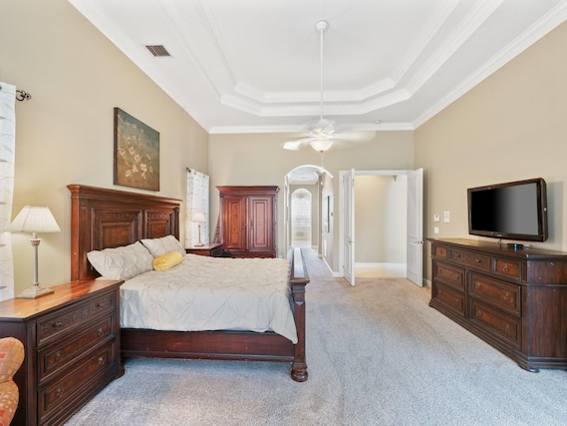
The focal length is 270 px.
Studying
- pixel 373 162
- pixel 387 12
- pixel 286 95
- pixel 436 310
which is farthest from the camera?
pixel 373 162

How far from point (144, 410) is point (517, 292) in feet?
10.7

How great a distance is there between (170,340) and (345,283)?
3663mm

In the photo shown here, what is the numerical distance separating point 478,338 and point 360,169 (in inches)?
144

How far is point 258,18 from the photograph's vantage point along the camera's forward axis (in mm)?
2877

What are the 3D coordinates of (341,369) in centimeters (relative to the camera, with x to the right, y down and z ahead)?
(51, 139, 242)

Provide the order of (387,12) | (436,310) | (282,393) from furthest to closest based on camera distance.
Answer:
(436,310)
(387,12)
(282,393)

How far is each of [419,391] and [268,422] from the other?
1.20 meters

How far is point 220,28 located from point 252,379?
3.58 metres

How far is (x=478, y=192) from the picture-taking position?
343 centimetres

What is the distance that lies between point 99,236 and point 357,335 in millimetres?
2908

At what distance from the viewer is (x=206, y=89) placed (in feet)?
13.6

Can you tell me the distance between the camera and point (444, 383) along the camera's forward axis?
87.8 inches

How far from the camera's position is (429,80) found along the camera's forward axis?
387 centimetres

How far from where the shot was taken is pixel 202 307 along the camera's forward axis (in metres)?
2.28

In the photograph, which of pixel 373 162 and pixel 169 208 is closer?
pixel 169 208

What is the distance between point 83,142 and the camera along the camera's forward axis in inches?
99.3

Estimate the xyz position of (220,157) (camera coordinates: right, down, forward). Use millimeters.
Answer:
(-1381, -1222, 5902)

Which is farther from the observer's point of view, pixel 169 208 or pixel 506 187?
pixel 169 208

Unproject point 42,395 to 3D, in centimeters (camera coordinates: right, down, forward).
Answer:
(-143, 108, 158)

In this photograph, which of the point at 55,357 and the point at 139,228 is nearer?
the point at 55,357

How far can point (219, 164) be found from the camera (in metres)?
5.91

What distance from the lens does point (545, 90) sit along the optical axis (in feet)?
8.96
